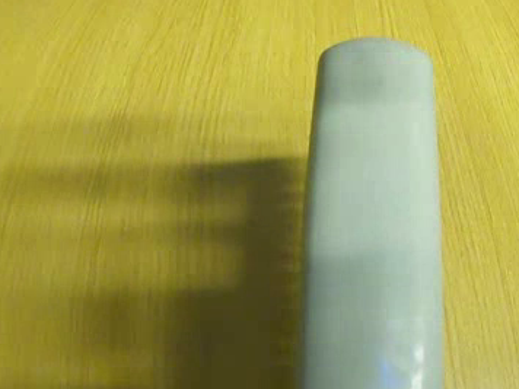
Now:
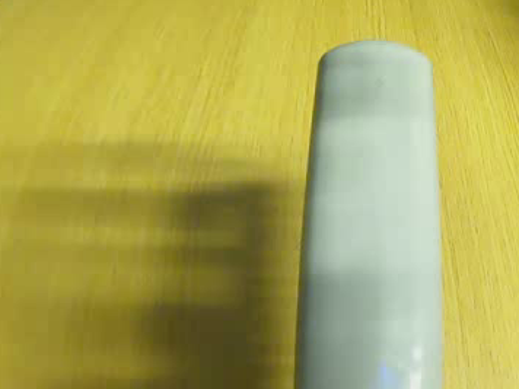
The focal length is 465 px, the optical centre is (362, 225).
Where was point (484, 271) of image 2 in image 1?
[514, 231]
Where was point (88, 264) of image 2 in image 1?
[84, 243]
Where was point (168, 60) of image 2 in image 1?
[159, 25]
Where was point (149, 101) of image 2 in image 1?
[141, 67]
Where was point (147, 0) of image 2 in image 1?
out of view
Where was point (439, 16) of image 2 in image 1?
out of view
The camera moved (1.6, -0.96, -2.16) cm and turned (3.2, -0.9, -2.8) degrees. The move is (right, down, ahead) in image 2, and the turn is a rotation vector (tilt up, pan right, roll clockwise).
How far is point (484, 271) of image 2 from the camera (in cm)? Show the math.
Same point in image 1: (514, 231)
Lens distortion: too large to triangulate
Depth ≈ 28.3 cm
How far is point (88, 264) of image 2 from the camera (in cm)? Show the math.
Same point in image 1: (84, 243)
Lens distortion: too large to triangulate
Depth ≈ 23.5 cm
